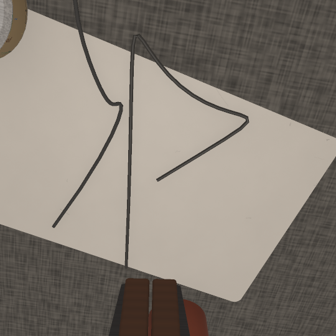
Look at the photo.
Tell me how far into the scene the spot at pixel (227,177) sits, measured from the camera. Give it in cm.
30.4cm.
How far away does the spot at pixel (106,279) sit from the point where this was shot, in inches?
13.9in.
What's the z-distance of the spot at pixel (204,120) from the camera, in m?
0.283m.
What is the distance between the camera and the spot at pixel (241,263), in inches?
13.5in.
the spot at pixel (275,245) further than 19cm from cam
Yes.
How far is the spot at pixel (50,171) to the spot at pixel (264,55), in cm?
21.1cm.
